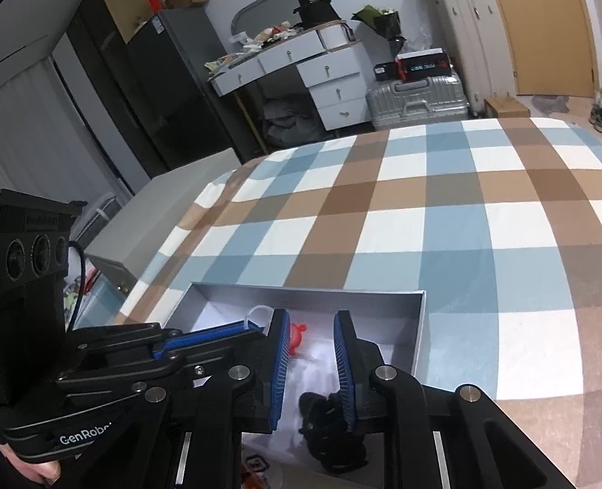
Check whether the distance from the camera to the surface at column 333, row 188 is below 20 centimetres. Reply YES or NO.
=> NO
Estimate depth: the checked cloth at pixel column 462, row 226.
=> 22.6 centimetres
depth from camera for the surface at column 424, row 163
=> 32.6 centimetres
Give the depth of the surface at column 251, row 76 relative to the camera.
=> 147.9 centimetres
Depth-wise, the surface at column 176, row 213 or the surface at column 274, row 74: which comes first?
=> the surface at column 176, row 213
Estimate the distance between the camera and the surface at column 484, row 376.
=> 13.1 centimetres
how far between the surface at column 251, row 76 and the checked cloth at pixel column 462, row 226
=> 168.0 centimetres
